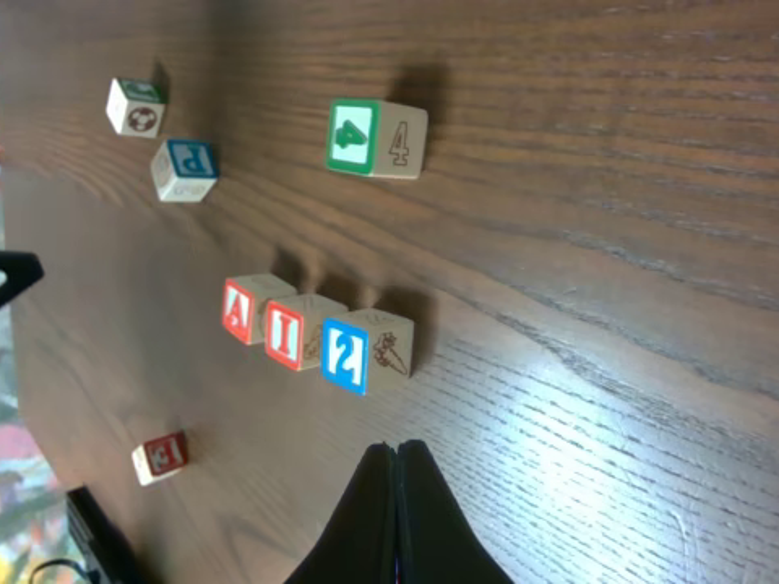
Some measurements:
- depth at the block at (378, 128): 21 cm
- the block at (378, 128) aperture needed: 4 cm
